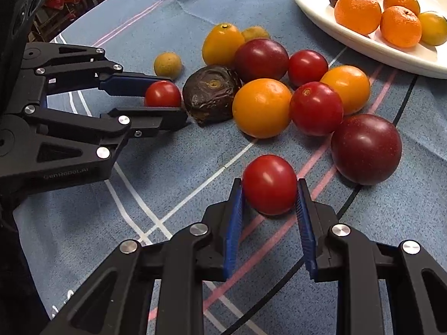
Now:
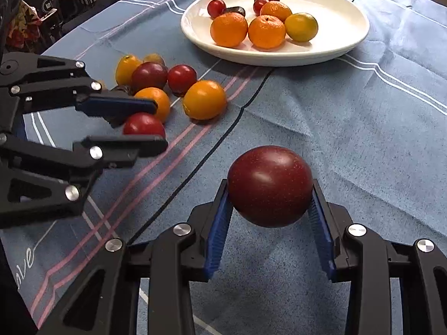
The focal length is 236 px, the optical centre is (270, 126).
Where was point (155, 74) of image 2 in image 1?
[274, 59]
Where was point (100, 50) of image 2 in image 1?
[166, 14]
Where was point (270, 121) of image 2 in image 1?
[426, 149]
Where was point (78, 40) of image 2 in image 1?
[132, 0]
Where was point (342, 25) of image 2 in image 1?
out of view
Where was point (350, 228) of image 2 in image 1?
on the gripper
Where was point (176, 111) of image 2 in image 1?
hidden
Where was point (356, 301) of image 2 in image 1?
on the gripper
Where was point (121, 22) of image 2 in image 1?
out of view
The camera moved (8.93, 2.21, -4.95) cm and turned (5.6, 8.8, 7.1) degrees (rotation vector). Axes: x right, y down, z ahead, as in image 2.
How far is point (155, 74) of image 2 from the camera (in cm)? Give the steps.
Same point in image 1: (274, 59)
Lens distortion: too large to triangulate
Estimated depth ~ 21.0 cm
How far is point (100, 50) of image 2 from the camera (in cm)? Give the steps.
Same point in image 1: (166, 14)
Lens distortion: too large to triangulate
Estimated depth ~ 29.9 cm
